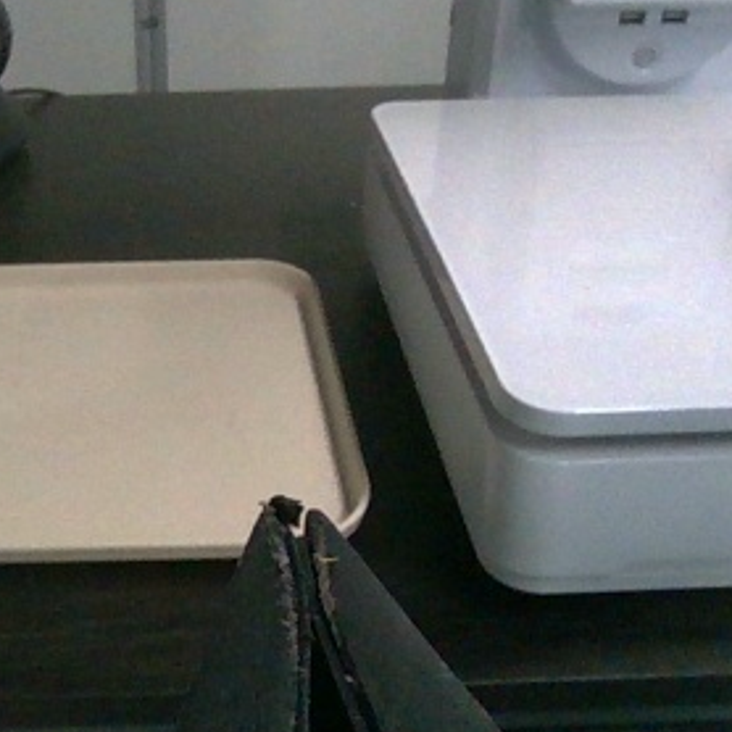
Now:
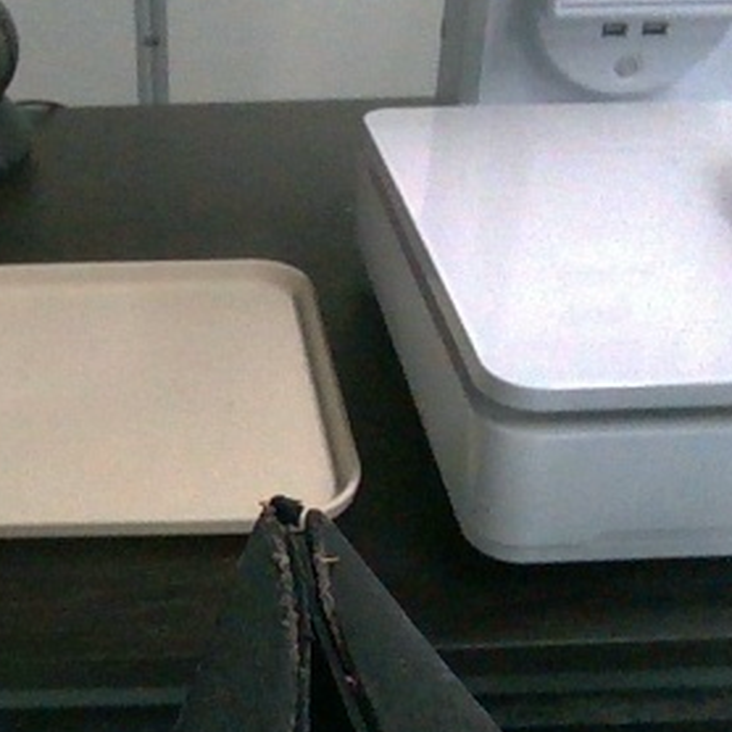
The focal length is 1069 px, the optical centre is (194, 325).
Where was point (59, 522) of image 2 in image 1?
[53, 546]
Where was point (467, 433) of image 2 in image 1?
[484, 454]
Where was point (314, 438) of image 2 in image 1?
[321, 453]
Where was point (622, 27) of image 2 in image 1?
[641, 15]
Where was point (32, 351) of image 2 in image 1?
[26, 358]
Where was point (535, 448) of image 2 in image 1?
[558, 475]
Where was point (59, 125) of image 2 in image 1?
[54, 114]
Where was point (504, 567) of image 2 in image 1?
[524, 598]
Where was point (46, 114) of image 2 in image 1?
[40, 103]
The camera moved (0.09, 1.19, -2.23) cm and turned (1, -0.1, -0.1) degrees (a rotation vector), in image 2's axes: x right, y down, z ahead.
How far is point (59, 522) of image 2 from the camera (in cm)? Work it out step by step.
Same point in image 1: (53, 546)
Lens distortion: small
Without the rotation = (53, 546) rotated by (-1, 0.1, 0.1) degrees = (54, 565)
Shift in y = 565 - 522 = 43 px
Pixels from centre = 565 - 325 = 240 px
Depth = (focal length × move down - pixels from centre × move ahead) / shift = (1069 × 1.19 - 240 × (-2.23)) / 43 = (1272.11 - (-535.2)) / 43 = 1807.31 / 43 = 42.0 cm
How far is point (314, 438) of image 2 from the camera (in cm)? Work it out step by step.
Same point in image 1: (321, 453)
Lens distortion: small
Without the rotation = (321, 453) rotated by (-1, 0.1, 0.1) degrees = (323, 472)
Shift in y = 472 - 438 = 34 px
Pixels from centre = 472 - 325 = 147 px
Depth = (focal length × move down - pixels from centre × move ahead) / shift = (1069 × 1.19 - 147 × (-2.23)) / 34 = (1272.11 - (-327.81)) / 34 = 1599.92 / 34 = 47.1 cm
